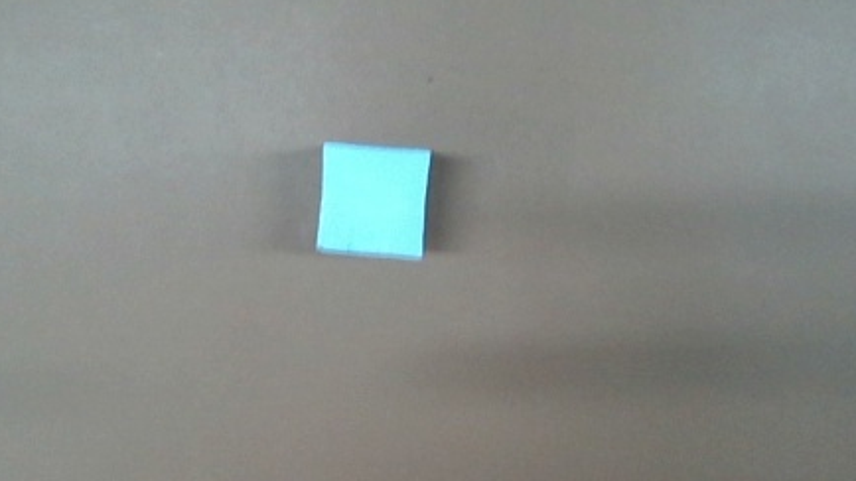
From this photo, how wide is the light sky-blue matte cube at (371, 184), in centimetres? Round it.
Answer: It measures about 6 centimetres.
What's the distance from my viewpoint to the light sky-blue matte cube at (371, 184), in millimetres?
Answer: The light sky-blue matte cube at (371, 184) sits about 424 millimetres away.
